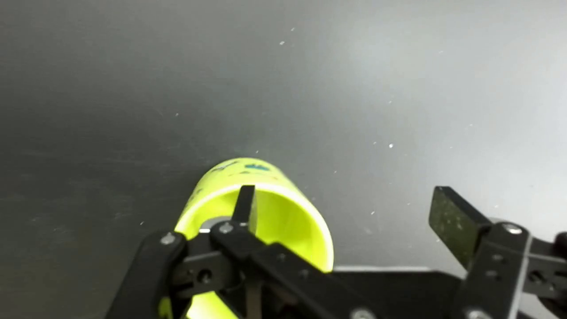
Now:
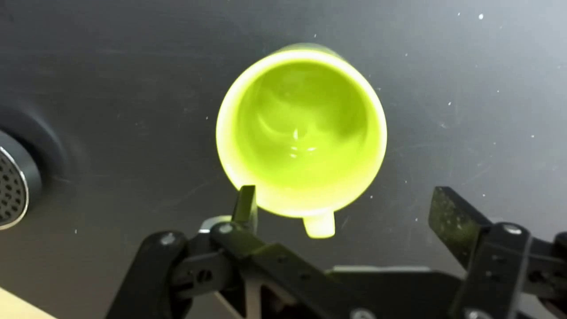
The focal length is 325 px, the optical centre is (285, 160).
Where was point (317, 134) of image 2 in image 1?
hidden
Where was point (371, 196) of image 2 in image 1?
hidden
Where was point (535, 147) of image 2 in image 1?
[440, 250]
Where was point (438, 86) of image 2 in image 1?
[362, 198]
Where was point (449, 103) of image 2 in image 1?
[372, 213]
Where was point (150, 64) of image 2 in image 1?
[84, 169]
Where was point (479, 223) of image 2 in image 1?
on the gripper
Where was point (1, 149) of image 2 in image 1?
out of view
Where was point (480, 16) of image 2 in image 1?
[390, 145]
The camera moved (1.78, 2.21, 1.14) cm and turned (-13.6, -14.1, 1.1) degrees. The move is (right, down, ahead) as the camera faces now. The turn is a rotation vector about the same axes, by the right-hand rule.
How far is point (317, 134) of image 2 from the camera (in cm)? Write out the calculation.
Match in image 1: hidden, so can't triangulate
Depth ~ 25.4 cm
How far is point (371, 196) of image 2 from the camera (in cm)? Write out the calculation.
Match in image 1: hidden, so can't triangulate
Depth ~ 28.0 cm
